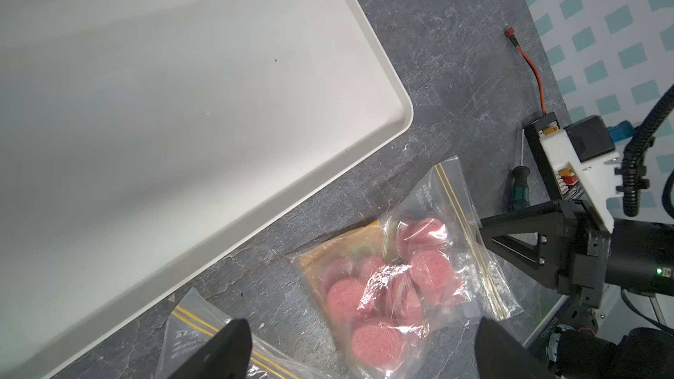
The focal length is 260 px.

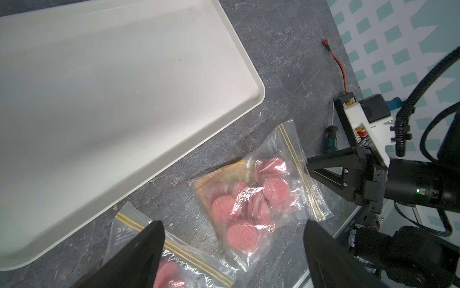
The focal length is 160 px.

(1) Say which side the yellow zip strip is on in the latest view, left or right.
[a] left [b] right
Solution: b
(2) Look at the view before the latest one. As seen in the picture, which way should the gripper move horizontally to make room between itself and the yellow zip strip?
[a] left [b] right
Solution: a
